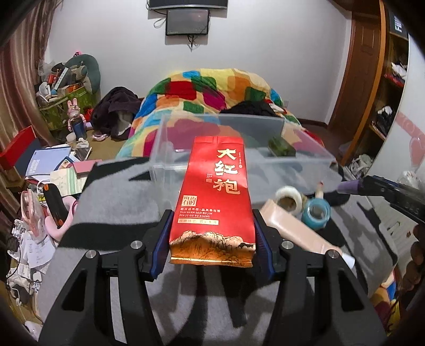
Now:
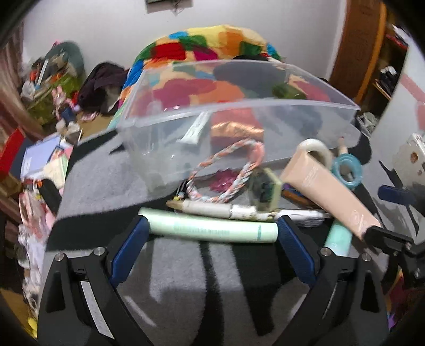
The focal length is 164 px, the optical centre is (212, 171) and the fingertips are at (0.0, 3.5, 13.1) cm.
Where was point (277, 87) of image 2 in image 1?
[272, 138]
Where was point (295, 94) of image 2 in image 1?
[285, 147]
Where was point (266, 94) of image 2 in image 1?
[263, 142]
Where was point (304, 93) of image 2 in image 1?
[293, 147]
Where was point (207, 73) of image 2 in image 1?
[213, 117]
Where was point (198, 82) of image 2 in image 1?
[205, 125]
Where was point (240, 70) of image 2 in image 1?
[242, 124]
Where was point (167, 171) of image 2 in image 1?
[175, 201]
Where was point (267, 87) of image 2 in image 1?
[264, 136]
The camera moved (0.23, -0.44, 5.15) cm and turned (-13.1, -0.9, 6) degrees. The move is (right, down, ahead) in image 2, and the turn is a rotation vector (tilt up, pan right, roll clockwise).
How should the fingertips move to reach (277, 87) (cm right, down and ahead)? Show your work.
Same point in image 1: (272, 138)
Lens distortion: too large to triangulate
Depth ≈ 23.2 cm
Right of the camera ≈ 10.8 cm
Down from the camera ≈ -14.1 cm
From the fingertips = (right, down, depth) - fingertips = (10.8, -14.1, 23.2) - (0.0, 3.5, 13.1) = (10.8, -17.6, 10.1) cm
Would the fingertips close on that exact spot? no
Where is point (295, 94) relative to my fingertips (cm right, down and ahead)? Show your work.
Same point in image 1: (285, 147)
Lens distortion: too large to triangulate
Depth ≈ 21.1 cm
Right of the camera ≈ 12.9 cm
Down from the camera ≈ -12.1 cm
From the fingertips = (right, down, depth) - fingertips = (12.9, -12.1, 21.1) - (0.0, 3.5, 13.1) = (12.9, -15.6, 8.0) cm
Would the fingertips close on that exact spot? no
